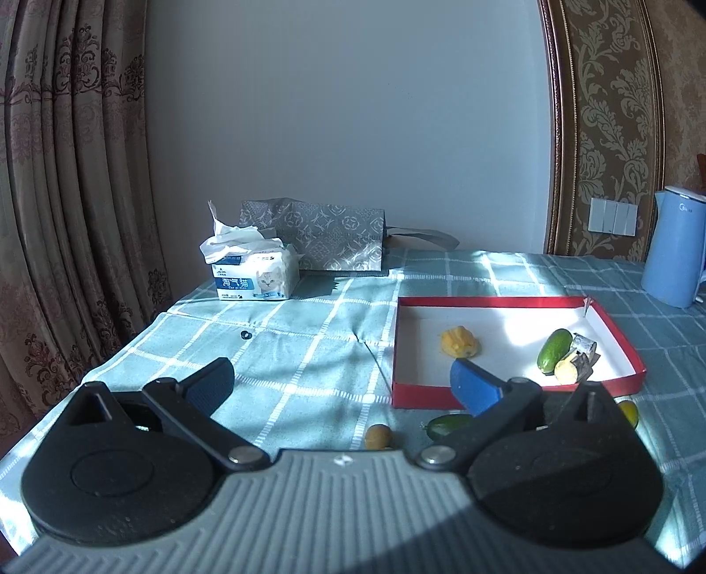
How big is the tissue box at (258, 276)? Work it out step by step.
Physical size ≈ 14.7 cm
Edge pixels: (215, 283), (298, 270)
Size in pixels = √((298 − 215)² + (283 − 270)²) = 84 px
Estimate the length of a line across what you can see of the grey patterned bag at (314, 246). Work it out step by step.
Physical size ≈ 12.4 cm
Edge pixels: (312, 269), (320, 204)
Size in pixels = √((320 − 312)² + (269 − 204)²) = 65 px
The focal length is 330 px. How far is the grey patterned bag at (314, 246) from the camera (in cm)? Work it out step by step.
Distance from the camera = focal length × physical size / size in pixels = 330 × 12.4 / 65 = 63.0 cm
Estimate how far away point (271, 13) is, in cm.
70.5
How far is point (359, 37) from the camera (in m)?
0.698
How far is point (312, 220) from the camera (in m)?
0.612
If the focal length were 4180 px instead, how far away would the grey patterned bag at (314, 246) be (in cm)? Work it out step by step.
Distance from the camera = focal length × physical size / size in pixels = 4180 × 12.4 / 65 = 797.4 cm
